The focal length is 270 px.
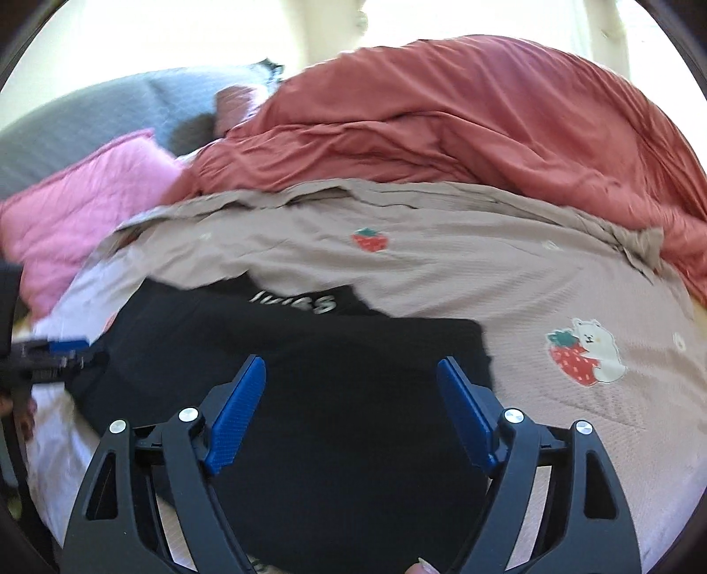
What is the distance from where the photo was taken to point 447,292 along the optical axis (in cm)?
27.9

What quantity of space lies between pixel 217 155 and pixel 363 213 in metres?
0.453

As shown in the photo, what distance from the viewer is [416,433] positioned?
6.33 inches

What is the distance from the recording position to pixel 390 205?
450 millimetres

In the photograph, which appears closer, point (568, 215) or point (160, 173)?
point (568, 215)

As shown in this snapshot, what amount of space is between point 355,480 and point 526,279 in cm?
28.5

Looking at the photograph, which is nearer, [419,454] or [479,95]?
[419,454]

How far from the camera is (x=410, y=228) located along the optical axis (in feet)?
1.259

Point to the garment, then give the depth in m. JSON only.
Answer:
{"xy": [309, 375], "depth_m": 0.210}

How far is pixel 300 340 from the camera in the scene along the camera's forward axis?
240 millimetres

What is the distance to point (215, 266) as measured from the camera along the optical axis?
14.30 inches

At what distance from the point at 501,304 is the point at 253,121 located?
2.683 feet

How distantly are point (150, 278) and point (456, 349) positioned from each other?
401mm

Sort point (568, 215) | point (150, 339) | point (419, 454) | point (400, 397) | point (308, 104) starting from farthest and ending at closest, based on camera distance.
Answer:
1. point (308, 104)
2. point (568, 215)
3. point (150, 339)
4. point (400, 397)
5. point (419, 454)

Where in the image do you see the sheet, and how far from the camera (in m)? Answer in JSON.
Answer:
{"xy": [530, 274], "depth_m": 0.285}

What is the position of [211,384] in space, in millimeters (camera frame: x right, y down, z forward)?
(-114, 77, 192)

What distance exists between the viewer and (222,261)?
0.368 meters

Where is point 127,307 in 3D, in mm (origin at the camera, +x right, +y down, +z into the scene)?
(-318, 24, 288)

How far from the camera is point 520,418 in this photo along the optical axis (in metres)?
0.064
